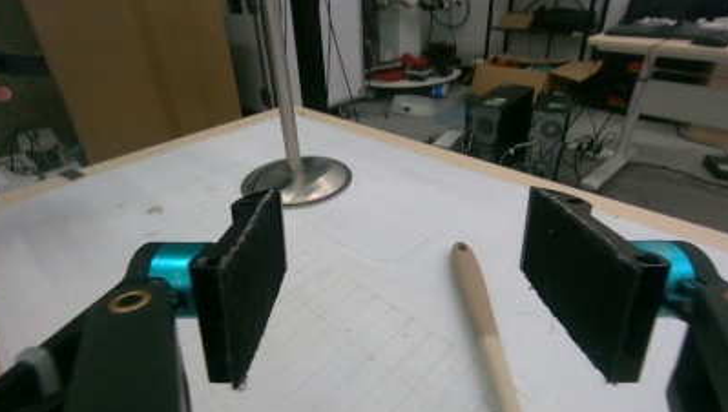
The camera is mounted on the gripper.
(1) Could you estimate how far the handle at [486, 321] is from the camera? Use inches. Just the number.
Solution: 11
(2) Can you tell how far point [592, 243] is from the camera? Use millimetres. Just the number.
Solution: 75
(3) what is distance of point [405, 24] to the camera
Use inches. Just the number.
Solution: 120
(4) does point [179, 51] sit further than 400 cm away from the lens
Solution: No.
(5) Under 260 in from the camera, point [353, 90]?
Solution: Yes.
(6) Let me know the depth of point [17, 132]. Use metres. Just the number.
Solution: 2.16
